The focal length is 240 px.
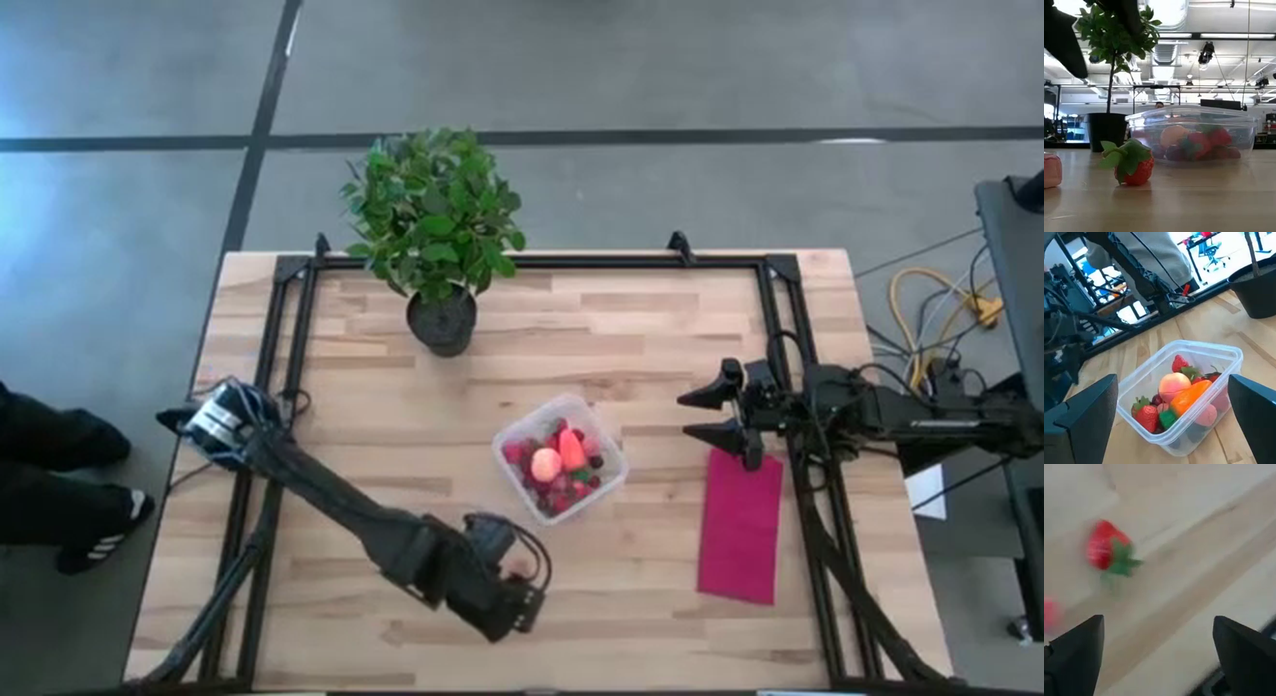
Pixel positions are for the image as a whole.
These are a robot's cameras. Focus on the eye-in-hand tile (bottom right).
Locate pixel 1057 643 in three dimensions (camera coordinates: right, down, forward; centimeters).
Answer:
(-3.2, 2.0, 7.3)

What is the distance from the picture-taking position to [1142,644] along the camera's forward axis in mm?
221

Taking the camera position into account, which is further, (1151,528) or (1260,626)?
(1260,626)

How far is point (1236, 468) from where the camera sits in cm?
24.9

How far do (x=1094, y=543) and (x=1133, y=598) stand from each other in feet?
0.193

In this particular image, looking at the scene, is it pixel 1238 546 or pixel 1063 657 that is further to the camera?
pixel 1238 546

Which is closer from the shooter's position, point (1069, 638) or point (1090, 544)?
point (1069, 638)

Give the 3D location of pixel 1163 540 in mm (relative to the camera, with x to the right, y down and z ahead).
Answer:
(3, -35, 216)

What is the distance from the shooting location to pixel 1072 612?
187 mm

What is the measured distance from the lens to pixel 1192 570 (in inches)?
9.28

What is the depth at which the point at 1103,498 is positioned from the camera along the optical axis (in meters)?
0.189

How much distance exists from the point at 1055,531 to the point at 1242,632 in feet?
0.490

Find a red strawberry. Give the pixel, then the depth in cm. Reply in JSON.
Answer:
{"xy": [1108, 547], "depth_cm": 19.2}

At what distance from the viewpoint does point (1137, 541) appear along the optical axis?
0.673 feet

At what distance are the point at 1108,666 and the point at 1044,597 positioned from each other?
0.082 metres

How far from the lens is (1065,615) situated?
0.607 ft

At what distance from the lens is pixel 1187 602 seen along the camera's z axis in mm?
238

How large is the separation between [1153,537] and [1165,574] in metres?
0.036
